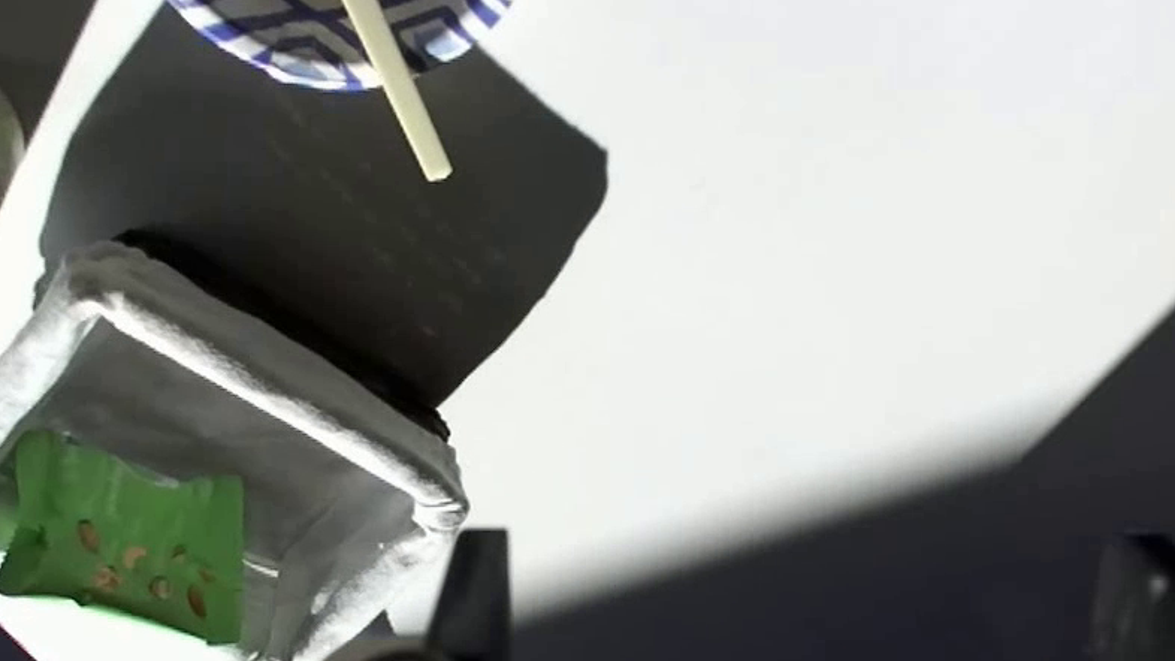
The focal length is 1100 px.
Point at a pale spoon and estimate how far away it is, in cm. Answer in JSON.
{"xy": [392, 72], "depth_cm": 37.8}
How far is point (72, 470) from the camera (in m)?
0.46
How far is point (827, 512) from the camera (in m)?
0.60
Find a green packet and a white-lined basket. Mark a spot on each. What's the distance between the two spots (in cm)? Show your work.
Green packet: pixel (130, 543), depth ~ 47.0 cm
White-lined basket: pixel (308, 403), depth ~ 43.0 cm
Offset across the image ~ 10.4 cm
Depth offset = 47.0 - 43.0 = 4.0 cm
Straight-line distance = sqrt(offset across the image**2 + depth offset**2) = sqrt(10.4**2 + 4.0**2) = 11.1 cm
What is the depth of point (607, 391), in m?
0.54
